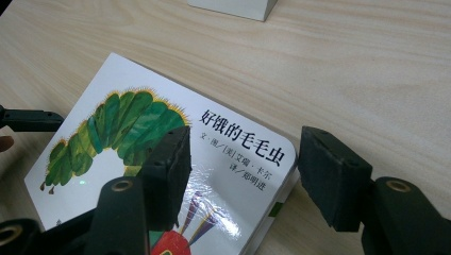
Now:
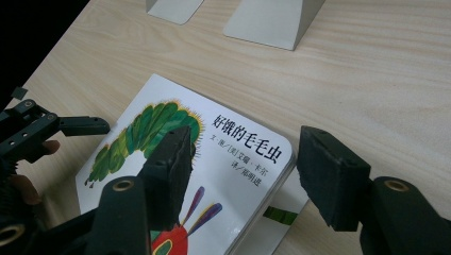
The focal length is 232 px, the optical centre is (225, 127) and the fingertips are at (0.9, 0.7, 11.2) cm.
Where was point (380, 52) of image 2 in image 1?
[358, 22]
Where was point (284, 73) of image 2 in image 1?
[253, 48]
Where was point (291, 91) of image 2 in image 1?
[261, 68]
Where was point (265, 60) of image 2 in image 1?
[233, 32]
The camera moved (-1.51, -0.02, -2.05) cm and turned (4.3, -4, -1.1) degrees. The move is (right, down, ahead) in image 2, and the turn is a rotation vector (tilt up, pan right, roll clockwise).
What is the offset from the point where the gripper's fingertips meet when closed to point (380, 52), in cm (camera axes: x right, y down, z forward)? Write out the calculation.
In image 1: (358, 22)
Lens distortion: small
With the camera's turn undone = (358, 22) rotated by (-4.3, 4, 1.1) degrees = (378, 41)
Parallax in y = 41 − 52 = -11 px
Pixels from centre = 41 − 127 = -86 px
Depth = (focal length × move down − pixels from centre × move ahead) / parallax = (232 × (-0.02) − (-86) × (-2.05)) / (-11) = (-4.64 − 176.3) / (-11) = -180.94 / (-11) = 16.4 cm
Right of the camera ≈ 11.1 cm
Down from the camera ≈ -5.4 cm
From the fingertips = (right, down, depth) − fingertips = (11.1, -5.4, 16.4) − (0.9, 0.7, 11.2) = (10.2, -6.1, 5.2) cm
Between the fingers? no
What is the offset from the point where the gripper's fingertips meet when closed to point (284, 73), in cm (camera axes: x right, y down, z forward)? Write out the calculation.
In image 1: (253, 48)
Lens distortion: small
With the camera's turn undone = (253, 48) rotated by (-4.3, 4, 1.1) degrees = (270, 67)
Parallax in x = 270 − 284 = -14 px
Pixels from centre = 270 − 225 = 45 px
Depth = (focal length × move right − pixels from centre × move ahead) / parallax = (232 × (-1.51) − 45 × (-2.05)) / (-14) = (-350.32 − (-92.25)) / (-14) = -258.07 / (-14) = 18.4 cm
Right of the camera = (x − centre x) × depth / focal length = (284 − 225) × 18.4 / 232 = 4.7 cm
Down from the camera = (y − centre y) × depth / focal length = (73 − 127) × 18.4 / 232 = -4.3 cm
From the fingertips = (right, down, depth) − fingertips = (4.7, -4.3, 18.4) − (0.9, 0.7, 11.2) = (3.8, -5.0, 7.2) cm
Between the fingers? no
